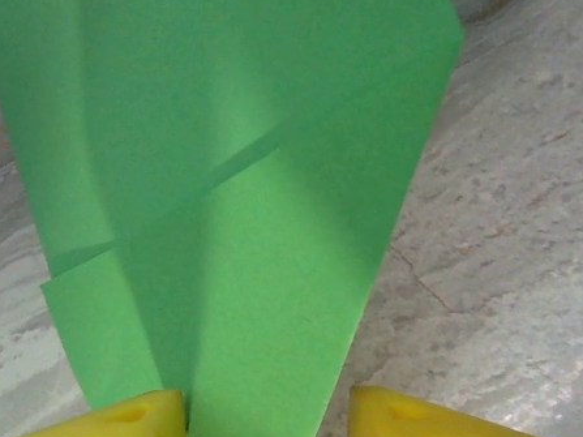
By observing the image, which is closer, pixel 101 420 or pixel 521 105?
pixel 101 420

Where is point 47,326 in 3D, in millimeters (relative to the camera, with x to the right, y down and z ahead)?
(-57, 25, 116)

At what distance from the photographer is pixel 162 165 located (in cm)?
10.6

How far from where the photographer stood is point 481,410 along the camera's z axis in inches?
4.30

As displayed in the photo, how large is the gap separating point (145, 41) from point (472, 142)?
0.074 meters

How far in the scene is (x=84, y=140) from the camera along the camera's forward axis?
11.5 cm

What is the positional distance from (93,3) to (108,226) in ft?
0.165

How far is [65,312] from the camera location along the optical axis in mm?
115

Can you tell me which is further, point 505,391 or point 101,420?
point 505,391

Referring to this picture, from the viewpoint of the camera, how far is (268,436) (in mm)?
91

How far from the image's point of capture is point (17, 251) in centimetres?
11.8

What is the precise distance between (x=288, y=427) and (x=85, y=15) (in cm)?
9.8

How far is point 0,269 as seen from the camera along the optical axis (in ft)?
0.386

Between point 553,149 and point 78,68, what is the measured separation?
0.106 metres

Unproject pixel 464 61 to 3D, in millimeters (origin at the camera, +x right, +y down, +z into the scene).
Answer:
(38, -34, 115)

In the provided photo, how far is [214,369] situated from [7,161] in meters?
0.074

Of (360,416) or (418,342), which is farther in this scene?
(418,342)

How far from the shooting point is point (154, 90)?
0.107 m

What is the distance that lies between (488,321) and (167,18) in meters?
0.092

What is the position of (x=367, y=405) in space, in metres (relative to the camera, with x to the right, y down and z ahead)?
(0.012, 0.030, 0.082)

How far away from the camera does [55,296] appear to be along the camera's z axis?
11.6cm
